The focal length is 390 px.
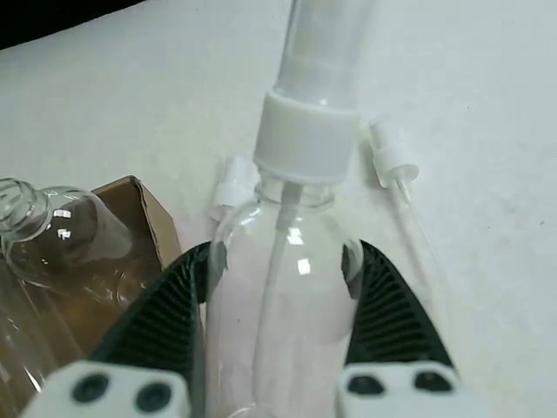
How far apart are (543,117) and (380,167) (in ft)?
0.40

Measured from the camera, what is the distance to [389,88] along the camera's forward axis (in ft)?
0.95

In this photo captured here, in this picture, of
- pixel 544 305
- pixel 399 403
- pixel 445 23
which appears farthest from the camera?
pixel 445 23

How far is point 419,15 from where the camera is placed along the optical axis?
0.33 m

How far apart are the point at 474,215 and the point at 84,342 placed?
0.773 ft

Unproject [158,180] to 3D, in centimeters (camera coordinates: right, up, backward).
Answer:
(-9.1, 2.0, -27.8)

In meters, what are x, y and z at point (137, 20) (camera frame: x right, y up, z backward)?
(-0.142, 0.180, -0.375)

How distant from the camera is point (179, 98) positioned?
1.038ft

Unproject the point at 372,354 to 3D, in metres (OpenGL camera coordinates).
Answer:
(0.019, -0.032, -0.086)

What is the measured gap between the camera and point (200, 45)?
34.5 cm

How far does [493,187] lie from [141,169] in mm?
235

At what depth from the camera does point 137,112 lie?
1.033 ft

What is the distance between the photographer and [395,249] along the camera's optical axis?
0.23 metres

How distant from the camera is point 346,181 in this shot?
254mm

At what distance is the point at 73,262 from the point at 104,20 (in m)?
0.31

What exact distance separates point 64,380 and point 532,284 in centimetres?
21.6

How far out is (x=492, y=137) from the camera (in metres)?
0.26

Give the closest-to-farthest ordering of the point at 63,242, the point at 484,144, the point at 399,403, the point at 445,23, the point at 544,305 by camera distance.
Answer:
the point at 399,403
the point at 63,242
the point at 544,305
the point at 484,144
the point at 445,23

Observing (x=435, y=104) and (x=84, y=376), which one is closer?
(x=84, y=376)

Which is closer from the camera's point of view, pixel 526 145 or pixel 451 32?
pixel 526 145

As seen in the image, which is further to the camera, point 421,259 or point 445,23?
point 445,23

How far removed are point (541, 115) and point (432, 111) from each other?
69 millimetres

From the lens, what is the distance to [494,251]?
218mm
